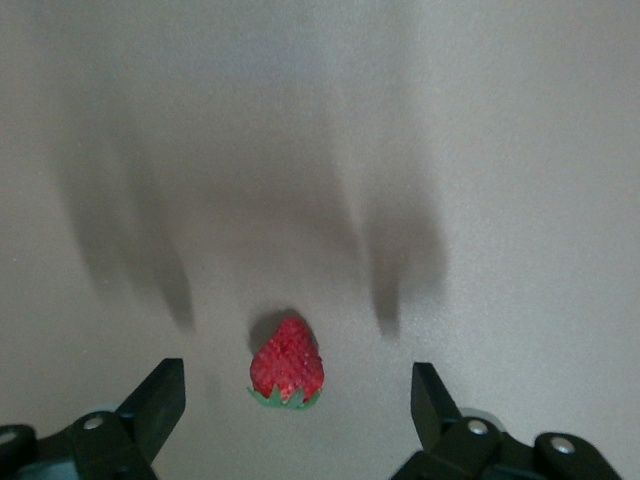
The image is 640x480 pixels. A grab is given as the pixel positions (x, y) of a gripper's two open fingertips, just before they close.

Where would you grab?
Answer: [[233, 338], [351, 368]]

